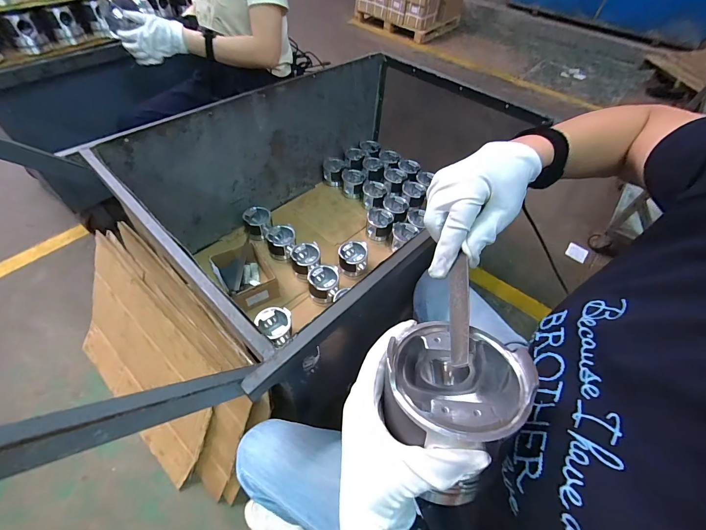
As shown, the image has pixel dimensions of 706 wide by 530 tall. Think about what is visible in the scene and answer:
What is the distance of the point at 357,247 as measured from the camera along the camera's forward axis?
3.589 ft

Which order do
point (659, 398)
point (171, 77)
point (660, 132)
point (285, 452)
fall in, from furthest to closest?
point (171, 77)
point (285, 452)
point (660, 132)
point (659, 398)

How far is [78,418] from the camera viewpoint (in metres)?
0.264

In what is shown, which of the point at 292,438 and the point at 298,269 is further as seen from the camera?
the point at 298,269

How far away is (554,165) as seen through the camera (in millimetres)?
332

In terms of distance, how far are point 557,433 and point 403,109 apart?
159.4 cm

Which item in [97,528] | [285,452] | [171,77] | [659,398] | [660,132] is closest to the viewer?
[659,398]

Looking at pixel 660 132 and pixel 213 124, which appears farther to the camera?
pixel 213 124

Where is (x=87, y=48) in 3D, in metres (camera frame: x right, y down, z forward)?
(-0.844, -0.689, 1.008)

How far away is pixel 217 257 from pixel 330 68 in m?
0.755

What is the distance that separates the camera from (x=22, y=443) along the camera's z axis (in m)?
0.230

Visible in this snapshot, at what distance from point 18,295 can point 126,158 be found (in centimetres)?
92.6

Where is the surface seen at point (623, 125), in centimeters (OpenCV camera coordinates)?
(29.5, -15.2, 34.5)

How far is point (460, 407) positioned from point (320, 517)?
388 mm

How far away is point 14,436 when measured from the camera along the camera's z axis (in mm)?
229

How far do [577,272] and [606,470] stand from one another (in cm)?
154.1

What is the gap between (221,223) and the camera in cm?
112.4

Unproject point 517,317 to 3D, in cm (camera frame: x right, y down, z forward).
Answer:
(67.1, 21.4, 129.1)

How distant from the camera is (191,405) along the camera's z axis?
36.7cm

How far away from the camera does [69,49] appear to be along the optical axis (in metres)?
1.002

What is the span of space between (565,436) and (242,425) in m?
0.694

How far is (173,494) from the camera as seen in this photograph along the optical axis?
882 mm
